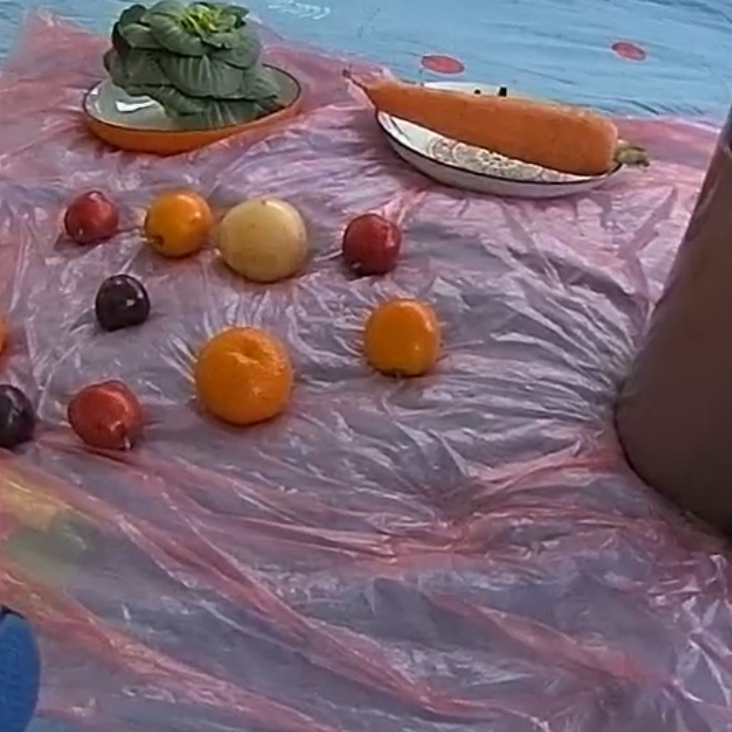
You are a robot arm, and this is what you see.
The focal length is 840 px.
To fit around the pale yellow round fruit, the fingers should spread 53 millimeters.
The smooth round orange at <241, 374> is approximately 46 millimeters in width.
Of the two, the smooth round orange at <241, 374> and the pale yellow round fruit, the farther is the pale yellow round fruit.
